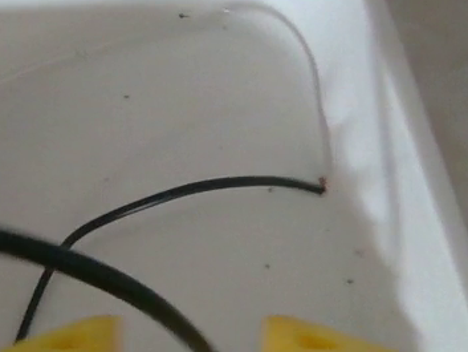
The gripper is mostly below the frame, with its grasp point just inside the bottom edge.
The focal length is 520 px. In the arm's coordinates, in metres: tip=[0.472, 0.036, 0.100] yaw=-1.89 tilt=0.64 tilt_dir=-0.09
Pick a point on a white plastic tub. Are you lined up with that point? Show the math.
White plastic tub: pixel (131, 40)
Spot straight below the gripper: (232, 292)
Offset right in the picture ≈ -0.034 m
Offset up in the picture ≈ 0.089 m
Picture right, in the arm's axes = (cos(yaw), sin(yaw)) = (cos(-1.89), sin(-1.89)) = (-0.314, -0.949)
Picture up, in the arm's axes = (-sin(yaw), cos(yaw)) = (0.949, -0.314)
Move = offset right * picture right + offset up * picture up = -0.034 * (-0.314, -0.949) + 0.089 * (0.949, -0.314) = (0.095, 0.004) m
New position = tip + move = (0.472, 0.036) + (0.095, 0.004) = (0.567, 0.040) m
Distance to move = sqrt(0.095^2 + 0.004^2) = 0.095 m
Lined up (within 0.02 m)? 0.095 >= 0.02, so no
